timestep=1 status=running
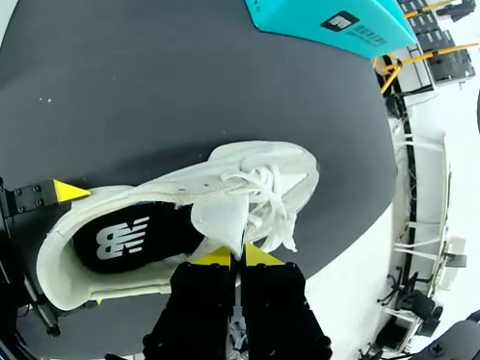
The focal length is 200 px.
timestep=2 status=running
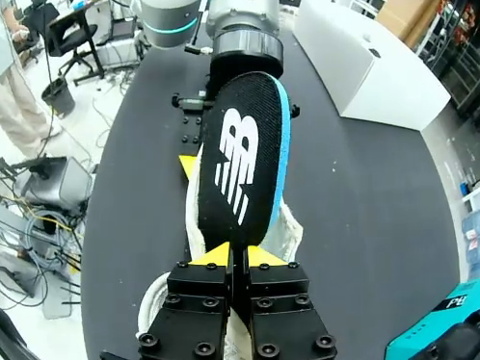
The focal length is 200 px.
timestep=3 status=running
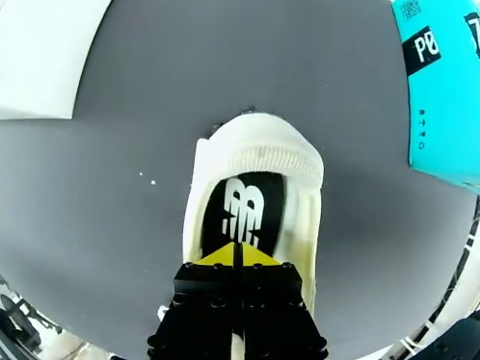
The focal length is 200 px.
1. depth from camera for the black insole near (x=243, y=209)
5.8 inches
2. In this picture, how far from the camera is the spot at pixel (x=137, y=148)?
6.9 inches
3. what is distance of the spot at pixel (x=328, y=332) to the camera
8.8 inches
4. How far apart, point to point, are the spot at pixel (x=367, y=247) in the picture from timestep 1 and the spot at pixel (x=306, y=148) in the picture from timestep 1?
77.6 inches
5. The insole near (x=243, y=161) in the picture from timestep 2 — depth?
4.2 inches
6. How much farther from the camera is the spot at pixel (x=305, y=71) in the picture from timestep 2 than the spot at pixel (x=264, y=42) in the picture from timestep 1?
5.5 inches
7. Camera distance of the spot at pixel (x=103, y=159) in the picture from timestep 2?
9.9 inches
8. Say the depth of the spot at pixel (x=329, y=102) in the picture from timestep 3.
7.1 inches
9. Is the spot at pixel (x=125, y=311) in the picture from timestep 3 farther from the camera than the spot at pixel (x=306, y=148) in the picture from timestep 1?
no
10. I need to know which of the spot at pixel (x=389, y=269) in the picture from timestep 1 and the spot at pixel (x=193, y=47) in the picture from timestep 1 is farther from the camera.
the spot at pixel (x=389, y=269) in the picture from timestep 1
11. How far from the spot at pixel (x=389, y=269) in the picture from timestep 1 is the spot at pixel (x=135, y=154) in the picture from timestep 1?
121.4 inches
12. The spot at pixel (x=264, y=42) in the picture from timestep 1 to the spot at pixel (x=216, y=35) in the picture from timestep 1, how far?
3.0 inches
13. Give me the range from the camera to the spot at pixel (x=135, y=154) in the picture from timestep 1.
7.5 inches
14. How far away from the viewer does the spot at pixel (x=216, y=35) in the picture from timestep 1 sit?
8.8 inches
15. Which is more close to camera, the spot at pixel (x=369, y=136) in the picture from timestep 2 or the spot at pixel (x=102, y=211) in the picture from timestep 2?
the spot at pixel (x=102, y=211) in the picture from timestep 2
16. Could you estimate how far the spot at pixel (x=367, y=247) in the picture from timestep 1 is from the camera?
66.4 inches
